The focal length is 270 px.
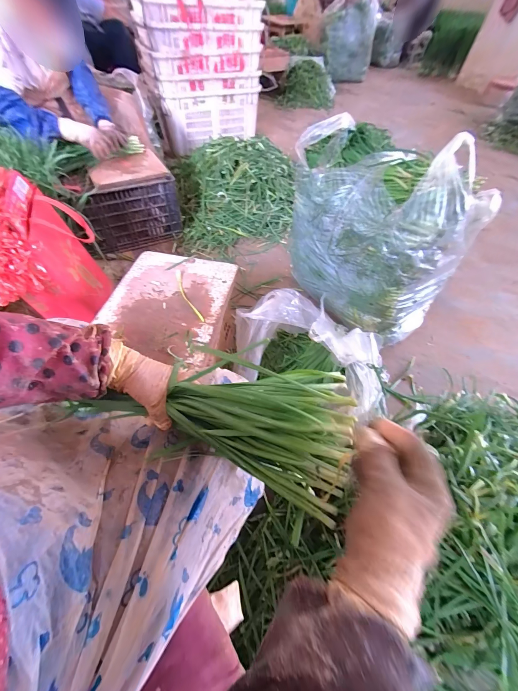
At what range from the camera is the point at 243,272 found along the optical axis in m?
1.200

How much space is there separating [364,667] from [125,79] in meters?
2.138

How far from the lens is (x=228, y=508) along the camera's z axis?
39.4 cm

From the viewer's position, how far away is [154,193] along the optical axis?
1.124 m

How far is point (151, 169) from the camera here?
3.675ft

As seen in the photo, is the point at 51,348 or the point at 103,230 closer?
the point at 51,348

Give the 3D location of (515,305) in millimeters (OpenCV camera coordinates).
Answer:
(1050, -165, 1123)

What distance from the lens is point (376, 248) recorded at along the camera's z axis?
0.727 metres

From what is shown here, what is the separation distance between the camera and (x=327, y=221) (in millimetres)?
802

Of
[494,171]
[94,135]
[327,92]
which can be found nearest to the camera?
[94,135]

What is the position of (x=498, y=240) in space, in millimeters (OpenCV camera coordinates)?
(1112, -488, 1272)

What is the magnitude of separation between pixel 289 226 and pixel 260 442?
1257mm

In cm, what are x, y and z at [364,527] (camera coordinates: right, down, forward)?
(8.2, 14.0, 21.1)

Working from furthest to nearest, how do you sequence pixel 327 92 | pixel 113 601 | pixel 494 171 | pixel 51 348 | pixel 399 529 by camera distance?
pixel 327 92 > pixel 494 171 > pixel 51 348 > pixel 113 601 > pixel 399 529

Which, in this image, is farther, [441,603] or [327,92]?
[327,92]

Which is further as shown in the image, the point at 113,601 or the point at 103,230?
the point at 103,230

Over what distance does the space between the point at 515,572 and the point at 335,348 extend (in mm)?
507

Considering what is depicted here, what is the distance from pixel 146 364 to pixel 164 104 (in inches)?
69.66

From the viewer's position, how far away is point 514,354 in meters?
1.000

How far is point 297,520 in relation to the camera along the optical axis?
279 mm

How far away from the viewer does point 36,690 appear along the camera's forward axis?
17.5 centimetres

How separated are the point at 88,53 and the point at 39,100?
98.3cm

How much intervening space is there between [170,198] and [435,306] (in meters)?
1.184
